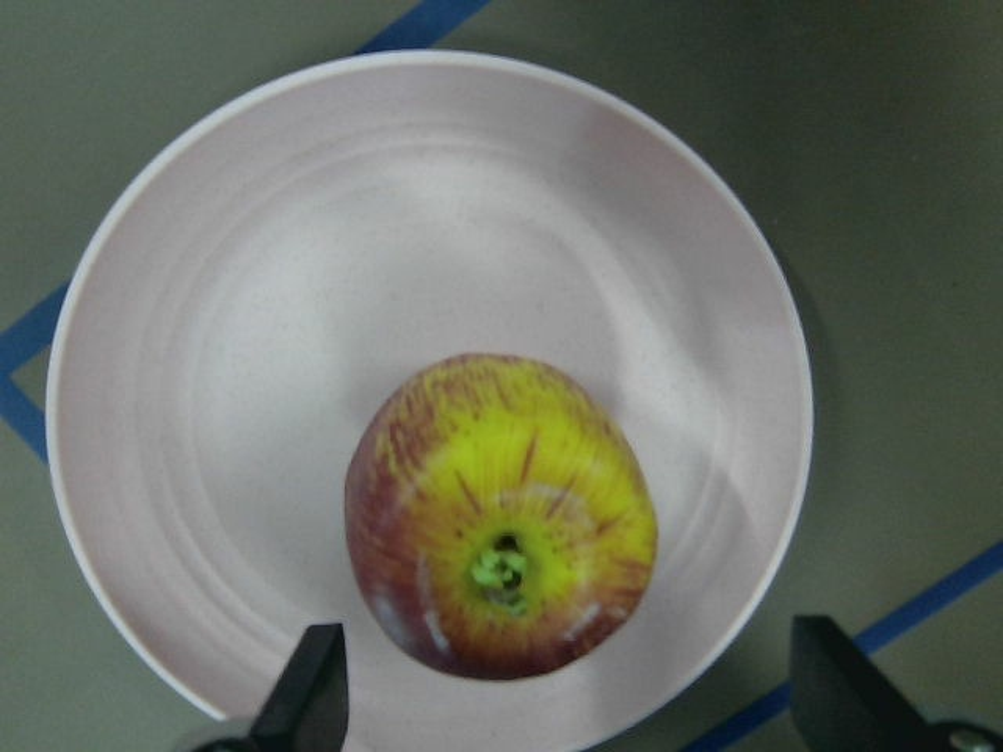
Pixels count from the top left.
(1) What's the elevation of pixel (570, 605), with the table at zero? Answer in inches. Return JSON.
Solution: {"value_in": 3}
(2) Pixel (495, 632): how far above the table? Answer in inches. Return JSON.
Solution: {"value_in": 3}
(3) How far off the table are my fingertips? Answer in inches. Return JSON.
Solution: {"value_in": 3}
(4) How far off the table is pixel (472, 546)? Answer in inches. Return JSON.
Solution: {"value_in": 3}
